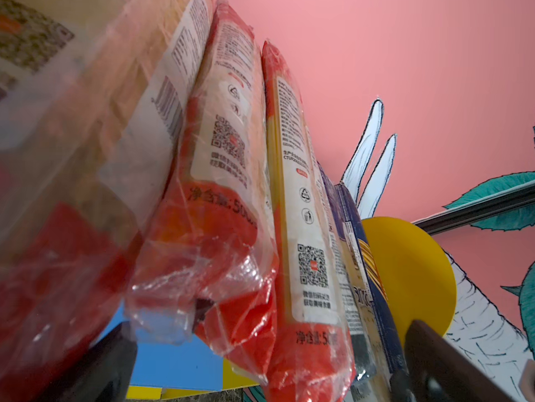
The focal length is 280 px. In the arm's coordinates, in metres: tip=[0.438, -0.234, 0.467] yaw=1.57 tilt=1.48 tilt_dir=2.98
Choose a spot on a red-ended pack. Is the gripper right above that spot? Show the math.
Red-ended pack: pixel (204, 274)
Where the gripper would land: (241, 342)
Gap right in the image: about -0.027 m
Gap up in the image: about 0.009 m
Image right, in the arm's axes = (cos(yaw), sin(yaw)) = (cos(1.57), sin(1.57)) = (0.001, 1.000)
Image up, in the arm's axes = (-sin(yaw), cos(yaw)) = (-1.000, 0.001)
Move = gap right * image right + gap up * image up = -0.027 * (0.001, 1.000) + 0.009 * (-1.000, 0.001) = (-0.009, -0.027) m
Goal = tip + move = (0.438, -0.234) + (-0.009, -0.027) = (0.429, -0.261) m
Length of the move = sqrt((-0.009)^2 + (-0.027)^2) = 0.028 m
Lined up (within 0.02 m)? 0.028 >= 0.02, so no
